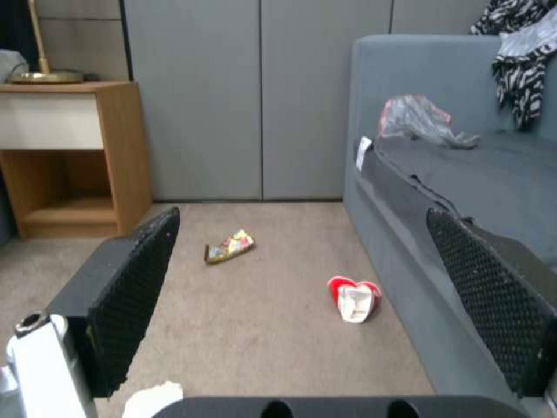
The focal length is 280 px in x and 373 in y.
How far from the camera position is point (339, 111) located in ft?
4.11

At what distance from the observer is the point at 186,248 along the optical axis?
3.313 feet

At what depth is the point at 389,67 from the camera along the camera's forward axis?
107.5 cm

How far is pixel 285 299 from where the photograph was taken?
80.1 centimetres

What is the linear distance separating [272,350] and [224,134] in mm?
814

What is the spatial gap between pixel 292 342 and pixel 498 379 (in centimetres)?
39.6

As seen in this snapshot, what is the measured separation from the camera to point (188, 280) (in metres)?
0.87

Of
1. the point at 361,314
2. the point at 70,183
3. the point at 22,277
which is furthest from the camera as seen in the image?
the point at 70,183

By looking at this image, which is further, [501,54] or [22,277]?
[501,54]

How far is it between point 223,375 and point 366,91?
90.6cm

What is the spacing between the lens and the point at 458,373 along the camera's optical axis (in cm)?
51.1

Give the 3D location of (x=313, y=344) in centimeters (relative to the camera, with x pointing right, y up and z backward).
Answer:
(8.5, -24.7, -67.1)

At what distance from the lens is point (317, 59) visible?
1.19 metres

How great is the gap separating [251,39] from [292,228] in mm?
601

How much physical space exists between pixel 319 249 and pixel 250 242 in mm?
250

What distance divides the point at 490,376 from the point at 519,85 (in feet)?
2.99

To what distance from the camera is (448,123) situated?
947 millimetres

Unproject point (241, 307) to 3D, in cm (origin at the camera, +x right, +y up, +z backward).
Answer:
(-10.0, -20.7, -77.3)

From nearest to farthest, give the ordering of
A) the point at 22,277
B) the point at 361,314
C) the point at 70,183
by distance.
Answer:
the point at 361,314 → the point at 22,277 → the point at 70,183

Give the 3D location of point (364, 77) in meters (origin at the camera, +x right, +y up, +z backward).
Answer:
(0.334, 0.371, -1.087)

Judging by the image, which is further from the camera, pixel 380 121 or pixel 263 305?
pixel 380 121

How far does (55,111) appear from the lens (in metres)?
0.91
